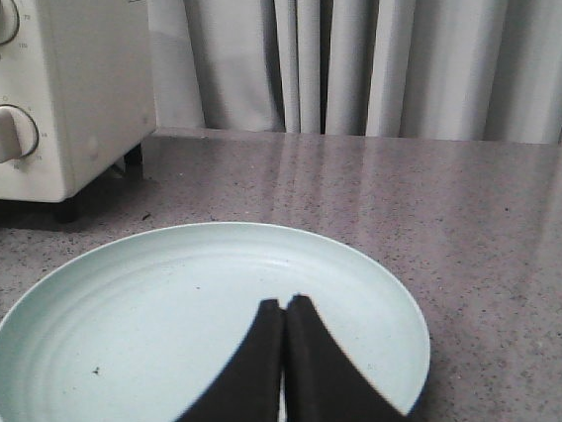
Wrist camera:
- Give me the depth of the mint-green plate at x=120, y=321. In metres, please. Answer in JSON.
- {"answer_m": 0.262}
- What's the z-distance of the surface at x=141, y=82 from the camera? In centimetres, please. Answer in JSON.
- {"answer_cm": 47.1}
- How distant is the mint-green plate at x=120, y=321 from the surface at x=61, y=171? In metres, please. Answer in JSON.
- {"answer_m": 0.138}
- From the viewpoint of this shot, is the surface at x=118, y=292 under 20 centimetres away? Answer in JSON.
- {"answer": false}
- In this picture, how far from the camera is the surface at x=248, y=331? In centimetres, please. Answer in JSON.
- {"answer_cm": 9.7}
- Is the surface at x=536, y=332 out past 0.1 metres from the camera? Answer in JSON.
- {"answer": true}
